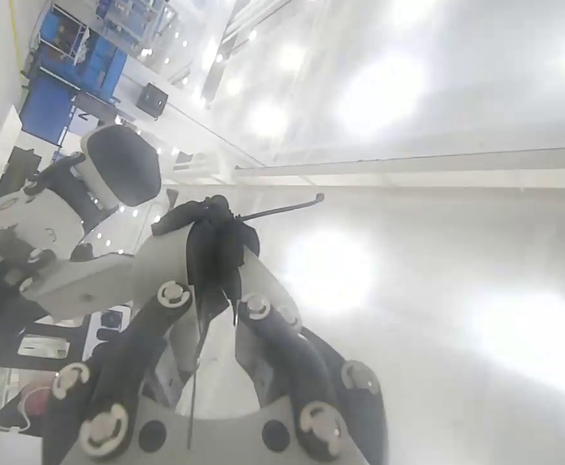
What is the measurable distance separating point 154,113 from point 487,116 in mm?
5059

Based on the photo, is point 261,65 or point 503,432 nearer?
point 503,432

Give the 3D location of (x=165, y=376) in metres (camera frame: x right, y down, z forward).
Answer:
(-0.035, 0.042, 0.078)

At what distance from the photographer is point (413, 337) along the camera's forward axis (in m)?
2.569

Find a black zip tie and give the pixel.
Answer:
[276,211]

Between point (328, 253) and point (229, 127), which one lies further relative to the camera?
point (229, 127)

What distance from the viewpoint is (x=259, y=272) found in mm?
110

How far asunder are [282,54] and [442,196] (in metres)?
3.898

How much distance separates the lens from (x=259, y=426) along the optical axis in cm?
6.2

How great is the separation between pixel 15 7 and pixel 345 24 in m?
4.201

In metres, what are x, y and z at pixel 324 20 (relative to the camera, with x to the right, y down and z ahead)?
(0.541, -3.105, 4.419)

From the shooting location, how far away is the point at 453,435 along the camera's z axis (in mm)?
2205

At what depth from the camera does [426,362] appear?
2453 millimetres

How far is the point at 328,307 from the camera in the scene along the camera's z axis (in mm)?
3187

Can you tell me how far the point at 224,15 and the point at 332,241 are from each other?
5.210 metres

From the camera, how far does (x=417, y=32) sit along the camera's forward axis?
3.378 m

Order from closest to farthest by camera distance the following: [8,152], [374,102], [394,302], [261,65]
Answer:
[8,152] < [394,302] < [374,102] < [261,65]

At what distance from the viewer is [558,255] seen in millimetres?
2197
